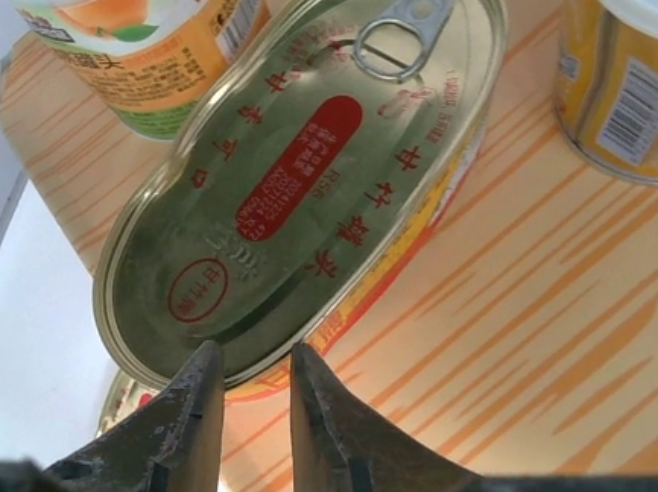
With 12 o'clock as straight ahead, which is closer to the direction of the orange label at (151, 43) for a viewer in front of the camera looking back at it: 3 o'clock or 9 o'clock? 3 o'clock
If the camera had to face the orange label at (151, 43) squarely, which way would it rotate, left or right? left
